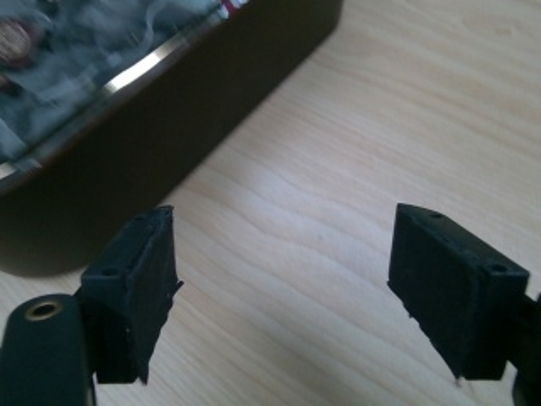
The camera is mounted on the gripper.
Seen from the camera, the spot at pixel <360, 279> lies at a depth of 153 mm.
Between the spot at pixel <306, 337> and the spot at pixel <39, 144>, the object deeper in the scene is the spot at pixel <306, 337>.
From the lens, the spot at pixel <49, 244> is about 128 mm away.
Measured point to point, the spot at pixel <306, 337> and the spot at pixel <362, 290> are 30 mm apart.
